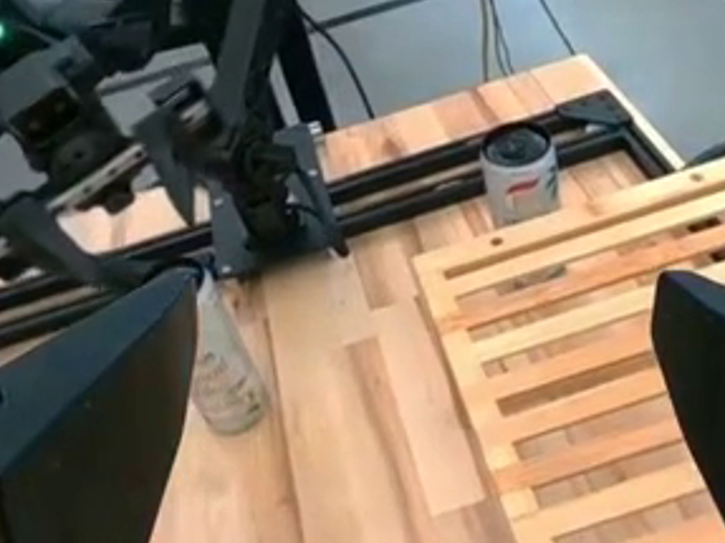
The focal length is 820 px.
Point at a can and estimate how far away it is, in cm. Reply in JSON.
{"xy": [519, 147], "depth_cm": 63.2}
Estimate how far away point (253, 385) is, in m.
0.661
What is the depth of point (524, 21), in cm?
268.8
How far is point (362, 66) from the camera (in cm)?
268.0
